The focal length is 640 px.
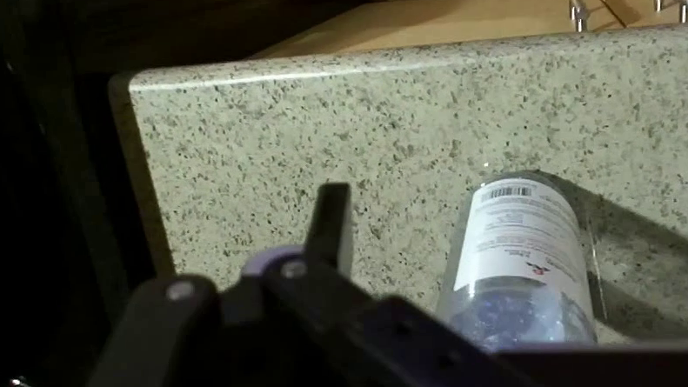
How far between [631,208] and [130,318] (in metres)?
0.387

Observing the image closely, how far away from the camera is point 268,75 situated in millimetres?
454

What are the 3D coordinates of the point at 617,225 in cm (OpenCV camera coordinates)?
(18.8, 2.2, 42.5)

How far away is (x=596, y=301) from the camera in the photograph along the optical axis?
0.451 metres

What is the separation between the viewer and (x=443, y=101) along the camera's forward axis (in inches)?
16.75

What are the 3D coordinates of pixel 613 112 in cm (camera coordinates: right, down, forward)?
(17.5, -5.2, 39.7)

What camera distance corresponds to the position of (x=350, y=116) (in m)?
0.448

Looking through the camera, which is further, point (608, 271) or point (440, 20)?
point (440, 20)

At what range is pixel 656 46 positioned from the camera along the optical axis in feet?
1.230

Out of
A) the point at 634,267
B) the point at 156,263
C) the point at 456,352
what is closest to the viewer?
the point at 456,352

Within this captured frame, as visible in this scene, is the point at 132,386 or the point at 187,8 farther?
the point at 187,8

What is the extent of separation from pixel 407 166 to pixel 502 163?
0.219 feet

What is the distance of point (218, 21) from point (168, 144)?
8.54 inches

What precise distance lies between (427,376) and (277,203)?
0.412 metres

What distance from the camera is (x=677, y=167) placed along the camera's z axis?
1.309ft

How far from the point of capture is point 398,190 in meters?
0.460

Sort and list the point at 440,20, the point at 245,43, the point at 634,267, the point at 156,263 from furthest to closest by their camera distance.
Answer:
the point at 440,20 → the point at 245,43 → the point at 156,263 → the point at 634,267

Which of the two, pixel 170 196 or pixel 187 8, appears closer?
pixel 170 196

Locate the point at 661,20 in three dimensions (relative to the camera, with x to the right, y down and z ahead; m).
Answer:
(0.312, -0.170, 0.591)

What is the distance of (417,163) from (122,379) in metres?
0.367

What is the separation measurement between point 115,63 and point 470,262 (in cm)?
33.2

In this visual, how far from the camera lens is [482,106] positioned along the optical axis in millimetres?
419

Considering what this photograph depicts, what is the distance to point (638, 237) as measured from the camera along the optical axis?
0.424 meters
